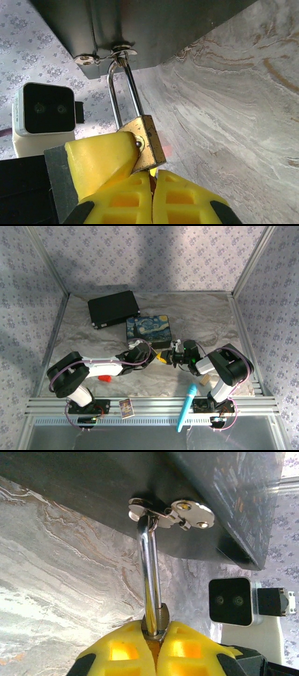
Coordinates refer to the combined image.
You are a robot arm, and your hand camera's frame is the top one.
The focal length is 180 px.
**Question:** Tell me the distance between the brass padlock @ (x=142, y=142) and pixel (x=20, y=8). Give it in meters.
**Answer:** About 0.756 meters, straight-line.

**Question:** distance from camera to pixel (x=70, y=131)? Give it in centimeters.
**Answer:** Estimated at 16.6 centimeters.

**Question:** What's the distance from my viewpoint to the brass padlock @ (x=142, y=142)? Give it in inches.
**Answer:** That's 3.5 inches.

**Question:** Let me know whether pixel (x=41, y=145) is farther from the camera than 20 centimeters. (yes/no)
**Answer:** No.

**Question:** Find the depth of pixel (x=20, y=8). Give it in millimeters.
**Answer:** I'd say 600 millimeters.

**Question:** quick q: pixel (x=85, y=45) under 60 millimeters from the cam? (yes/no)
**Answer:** No.

